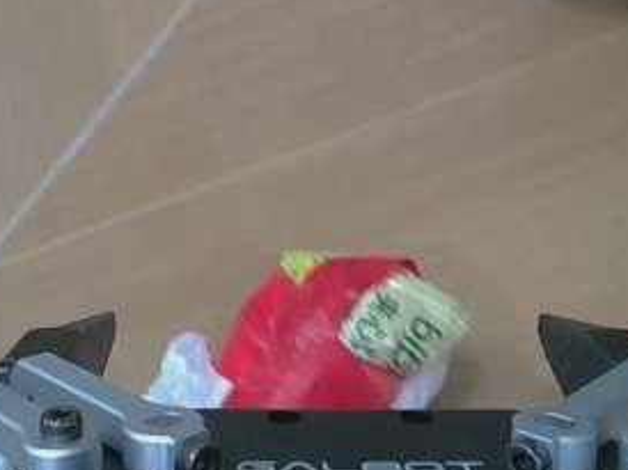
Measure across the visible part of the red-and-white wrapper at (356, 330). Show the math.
Real span ~ 6.0 cm
Opposite edges: (230, 330), (468, 330)
Apparent span = 468 - 230 = 238 px
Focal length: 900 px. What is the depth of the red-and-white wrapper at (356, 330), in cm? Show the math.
Depth = focal length * real span / apparent span = 900 * 6.0 / 238 = 22.7 cm
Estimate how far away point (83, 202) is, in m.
0.330
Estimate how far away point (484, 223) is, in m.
0.294
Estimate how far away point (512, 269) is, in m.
0.280
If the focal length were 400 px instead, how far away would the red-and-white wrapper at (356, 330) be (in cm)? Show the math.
Depth = focal length * real span / apparent span = 400 * 6.0 / 238 = 10.1 cm
